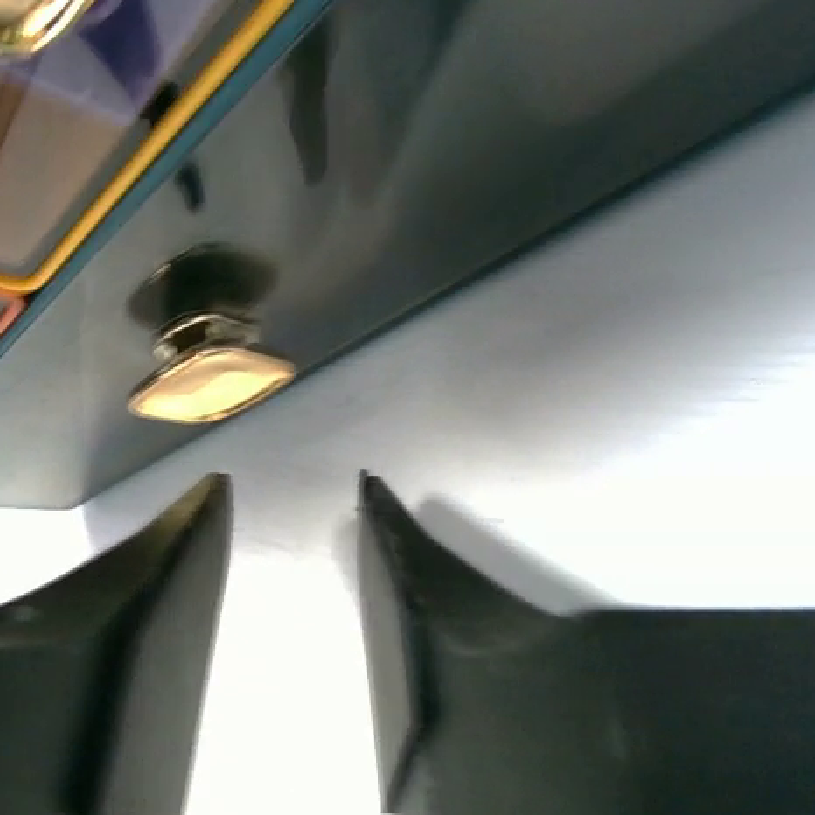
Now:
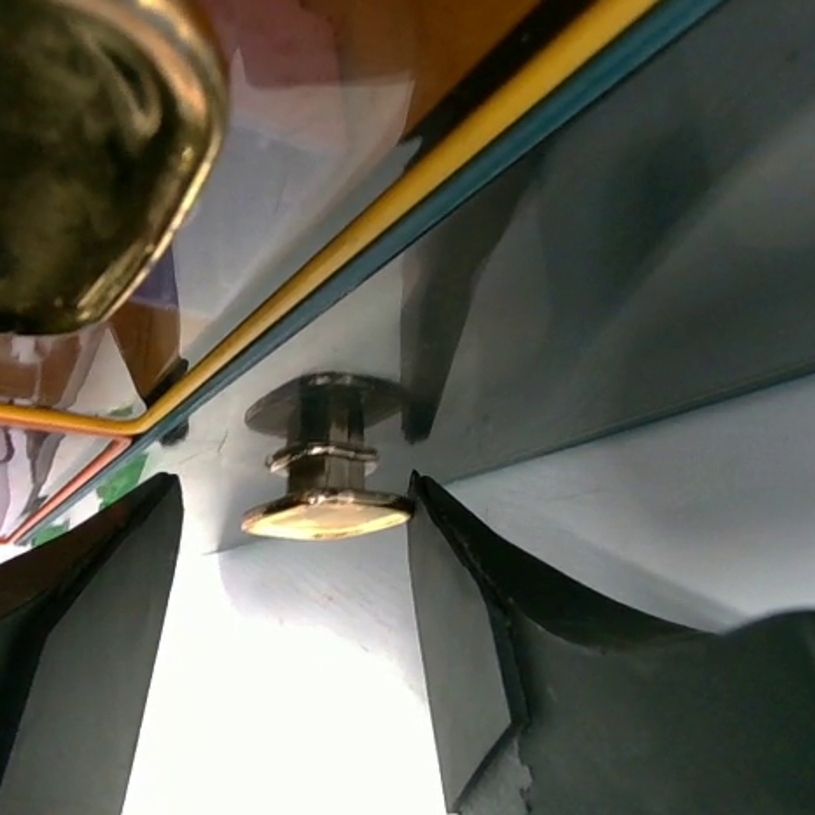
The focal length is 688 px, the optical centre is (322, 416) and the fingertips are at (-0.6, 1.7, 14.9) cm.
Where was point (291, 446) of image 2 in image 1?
[174, 319]
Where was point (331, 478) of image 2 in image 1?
[217, 335]
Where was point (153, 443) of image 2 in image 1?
[43, 311]
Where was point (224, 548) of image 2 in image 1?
[90, 495]
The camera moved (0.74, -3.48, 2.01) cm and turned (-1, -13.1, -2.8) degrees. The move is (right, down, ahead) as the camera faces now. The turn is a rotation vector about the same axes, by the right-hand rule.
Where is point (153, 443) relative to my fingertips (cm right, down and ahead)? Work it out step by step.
Match in image 1: (43, 311)
Lens distortion: small
With the camera's turn undone = (43, 311) rotated by (1, 13.1, 2.8) degrees = (218, 296)
Disparity in y = 296 - 443 = -147 px
Pixels from centre = 296 - 416 = -120 px
Depth = (focal length * move down - pixels from centre * move ahead) / disparity = (688 * (-3.48) - (-120) * 2.01) / (-147) = (-2394.24 - (-241.2)) / (-147) = -2153.04 / (-147) = 14.6 cm
Right of the camera = (x - centre x) * depth / focal length = (153 - 322) * 14.6 / 688 = -3.6 cm
Down from the camera = (y - centre y) * depth / focal length = (443 - 416) * 14.6 / 688 = 0.6 cm
Offset = (right, down, depth) - fingertips = (-3.6, 0.6, 14.6) - (-0.6, 1.7, 14.9) = (-3.0, -1.1, -0.3) cm
Between the fingers? maybe
